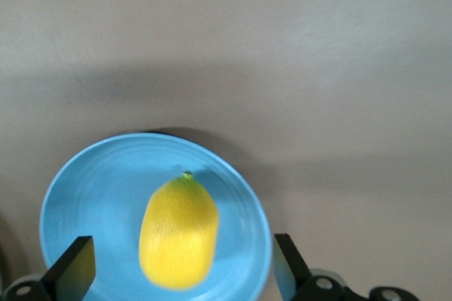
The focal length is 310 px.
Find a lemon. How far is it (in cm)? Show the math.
Pixel: (178, 232)
Edges: (170, 288), (187, 171)
Size in the image = sqrt((187 - 170)^2 + (288 - 171)^2) = 118 px
Real size: about 8.7 cm
Distance = focal length * real size / size in the image = 310 * 8.7 / 118 = 22.9 cm
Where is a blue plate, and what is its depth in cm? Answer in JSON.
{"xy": [92, 197], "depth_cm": 26.9}
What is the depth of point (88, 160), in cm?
25.2
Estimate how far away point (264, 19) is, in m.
0.231
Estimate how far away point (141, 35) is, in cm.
24.4
